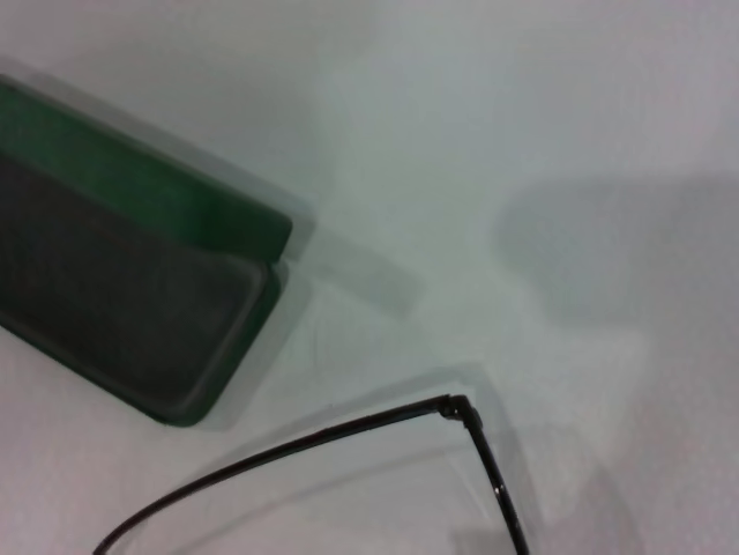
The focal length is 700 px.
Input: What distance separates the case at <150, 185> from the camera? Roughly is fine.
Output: 0.19 meters
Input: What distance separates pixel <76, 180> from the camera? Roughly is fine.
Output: 0.19 meters
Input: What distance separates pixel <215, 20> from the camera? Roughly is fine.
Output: 0.31 meters
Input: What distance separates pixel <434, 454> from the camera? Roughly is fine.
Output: 0.25 meters
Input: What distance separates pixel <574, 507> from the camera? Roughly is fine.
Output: 0.24 meters
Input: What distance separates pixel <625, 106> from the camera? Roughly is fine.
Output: 0.28 meters
